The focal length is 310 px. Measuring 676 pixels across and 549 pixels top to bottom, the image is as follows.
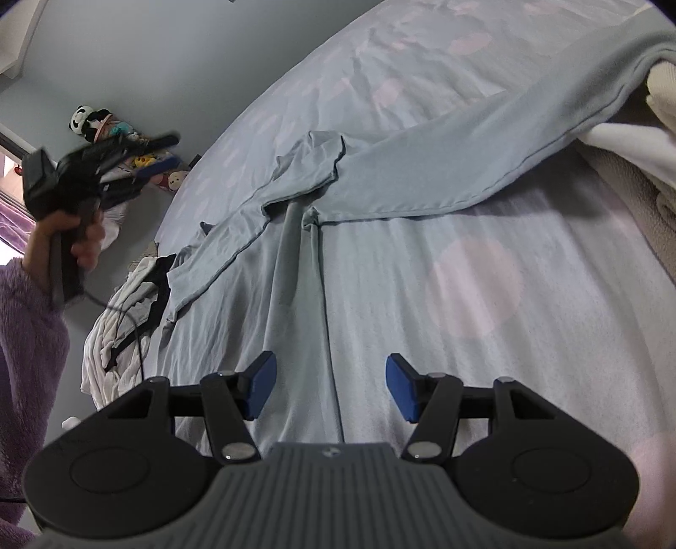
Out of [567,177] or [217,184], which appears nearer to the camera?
[567,177]

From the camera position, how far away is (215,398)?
0.256 ft

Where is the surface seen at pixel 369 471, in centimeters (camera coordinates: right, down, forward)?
(0.7, 3.4, 5.0)

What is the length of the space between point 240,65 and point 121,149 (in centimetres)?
185.8

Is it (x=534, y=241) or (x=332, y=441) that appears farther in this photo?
(x=332, y=441)

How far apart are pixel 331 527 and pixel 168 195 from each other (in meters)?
2.62

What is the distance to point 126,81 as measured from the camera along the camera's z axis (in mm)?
1518

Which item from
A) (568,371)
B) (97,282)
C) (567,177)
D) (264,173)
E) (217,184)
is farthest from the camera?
(97,282)

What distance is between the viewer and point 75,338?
52.13 inches

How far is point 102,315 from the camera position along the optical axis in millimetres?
636

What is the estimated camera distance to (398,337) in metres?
0.21

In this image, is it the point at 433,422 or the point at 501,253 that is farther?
the point at 501,253

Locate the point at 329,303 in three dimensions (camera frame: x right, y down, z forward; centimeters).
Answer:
(-0.2, 1.5, 27.7)

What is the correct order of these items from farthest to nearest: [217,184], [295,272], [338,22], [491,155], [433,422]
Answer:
1. [338,22]
2. [217,184]
3. [295,272]
4. [491,155]
5. [433,422]

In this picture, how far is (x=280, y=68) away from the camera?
5.249ft

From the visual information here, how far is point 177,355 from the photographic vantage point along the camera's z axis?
0.46 meters

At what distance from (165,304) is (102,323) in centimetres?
20.9

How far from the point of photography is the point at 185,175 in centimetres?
208.4

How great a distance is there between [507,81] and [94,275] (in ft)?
6.81

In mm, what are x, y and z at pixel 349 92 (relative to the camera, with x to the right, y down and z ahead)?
(30, -336, 476)

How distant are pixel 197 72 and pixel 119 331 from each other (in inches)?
71.62

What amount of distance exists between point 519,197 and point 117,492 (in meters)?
0.25

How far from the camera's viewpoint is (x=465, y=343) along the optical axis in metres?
0.18
